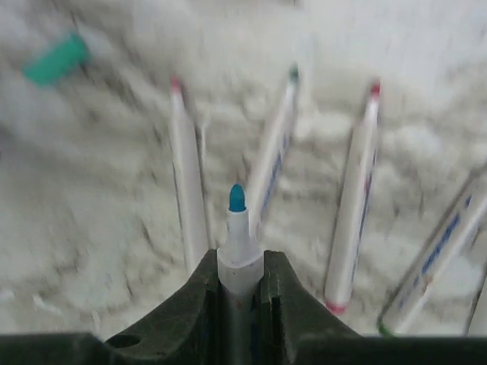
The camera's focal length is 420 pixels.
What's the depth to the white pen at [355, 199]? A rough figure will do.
20 cm

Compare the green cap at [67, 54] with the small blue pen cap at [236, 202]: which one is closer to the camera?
the small blue pen cap

